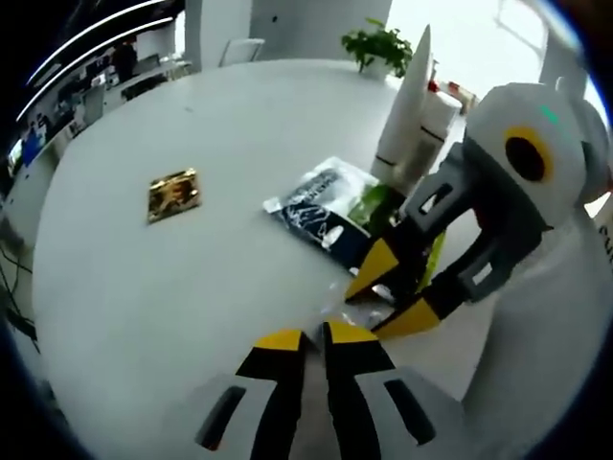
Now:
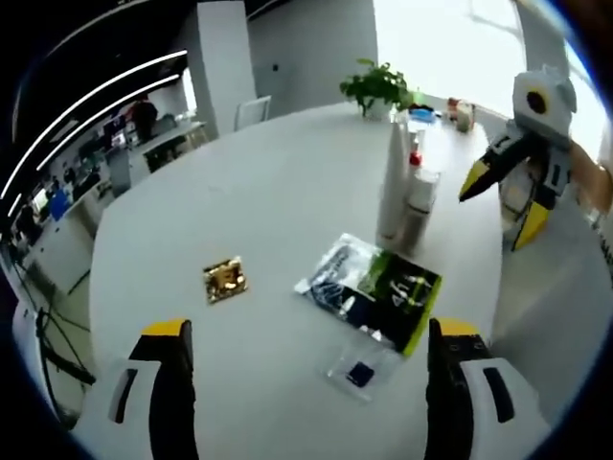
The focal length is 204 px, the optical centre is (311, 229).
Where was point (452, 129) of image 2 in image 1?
hidden
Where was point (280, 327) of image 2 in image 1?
[235, 257]
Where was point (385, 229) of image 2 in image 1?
[388, 153]
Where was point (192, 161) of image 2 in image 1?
[168, 89]
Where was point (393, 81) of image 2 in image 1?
[399, 46]
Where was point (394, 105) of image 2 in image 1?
[393, 70]
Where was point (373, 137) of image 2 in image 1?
[368, 91]
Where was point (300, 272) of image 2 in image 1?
[271, 192]
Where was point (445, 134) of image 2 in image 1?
hidden
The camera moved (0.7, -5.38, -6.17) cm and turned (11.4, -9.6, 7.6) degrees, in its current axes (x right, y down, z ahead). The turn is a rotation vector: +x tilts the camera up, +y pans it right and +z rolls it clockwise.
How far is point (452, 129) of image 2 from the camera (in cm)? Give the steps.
Match in image 1: hidden, so can't triangulate
Depth by eye ~ 82.7 cm
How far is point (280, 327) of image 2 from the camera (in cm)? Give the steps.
Match in image 1: (235, 257)
Lens distortion: too large to triangulate
Depth by eye ~ 21.1 cm
